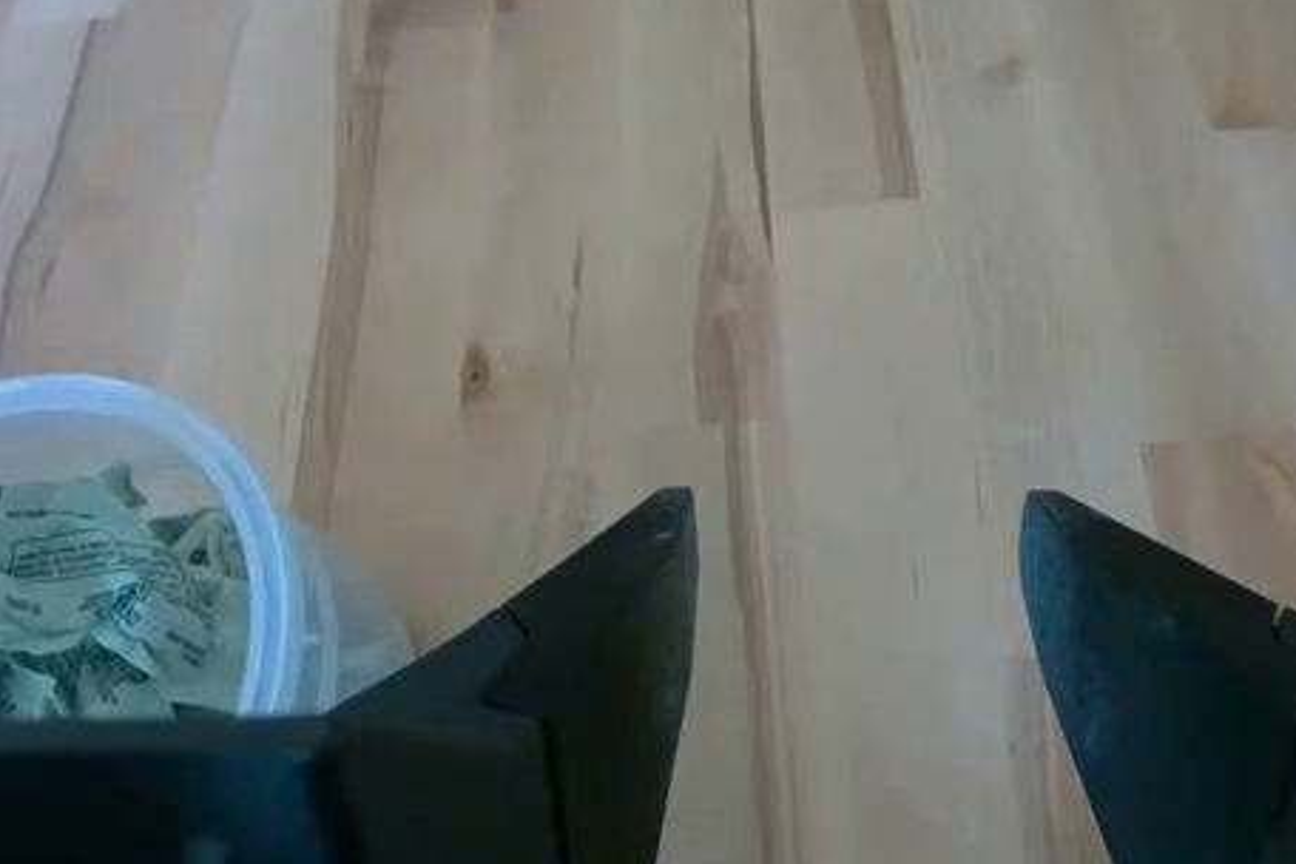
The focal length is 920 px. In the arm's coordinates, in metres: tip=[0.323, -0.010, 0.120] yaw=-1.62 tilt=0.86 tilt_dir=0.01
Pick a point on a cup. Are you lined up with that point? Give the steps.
Cup: at (75, 584)
Spot straight below the gripper: (860, 698)
Offset right in the image ~ -0.126 m
Offset up in the image ~ 0.005 m
Image right, in the arm's axes = (cos(yaw), sin(yaw)) = (cos(-1.62), sin(-1.62)) = (-0.049, -0.999)
Image up, in the arm's axes = (-sin(yaw), cos(yaw)) = (0.999, -0.049)
Move = offset right * image right + offset up * image up = -0.126 * (-0.049, -0.999) + 0.005 * (0.999, -0.049) = (0.011, 0.126) m
Goal = tip + move = (0.323, -0.010) + (0.011, 0.126) = (0.334, 0.116) m
Length of the move = sqrt(0.011**2 + 0.126**2) = 0.126 m
Lined up (within 0.02 m)? 0.126 >= 0.02, so no
